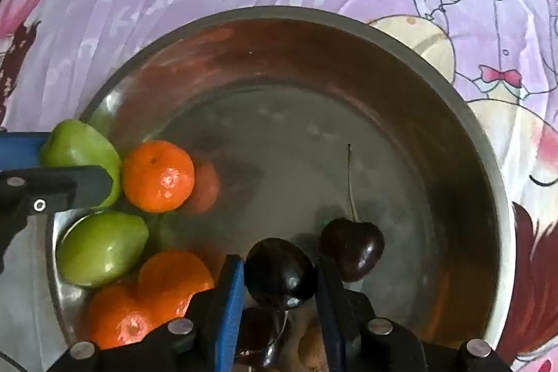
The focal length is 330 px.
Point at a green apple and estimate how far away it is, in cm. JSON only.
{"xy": [101, 249], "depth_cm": 14.7}
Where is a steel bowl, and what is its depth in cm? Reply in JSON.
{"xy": [264, 94], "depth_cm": 16.8}
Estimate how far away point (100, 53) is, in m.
0.205
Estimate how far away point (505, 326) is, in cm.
11.8
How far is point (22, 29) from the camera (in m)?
0.252
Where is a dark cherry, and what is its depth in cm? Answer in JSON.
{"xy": [279, 273], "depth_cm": 10.7}
